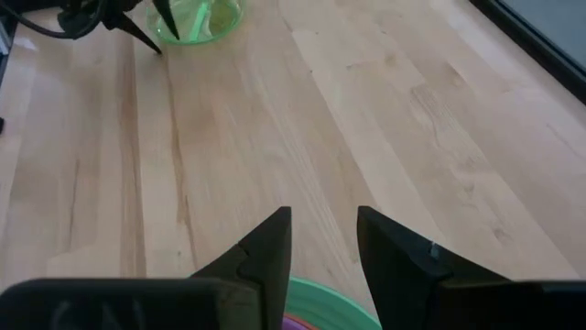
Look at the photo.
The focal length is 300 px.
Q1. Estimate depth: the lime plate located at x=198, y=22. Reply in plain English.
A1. 46.7 cm from the camera.

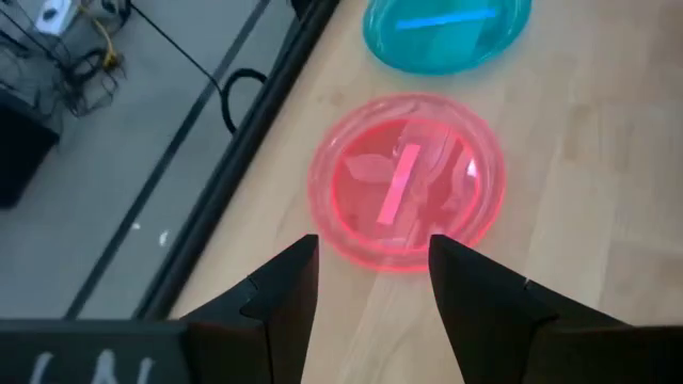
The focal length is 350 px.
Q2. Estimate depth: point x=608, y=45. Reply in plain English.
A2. 27.6 cm from the camera.

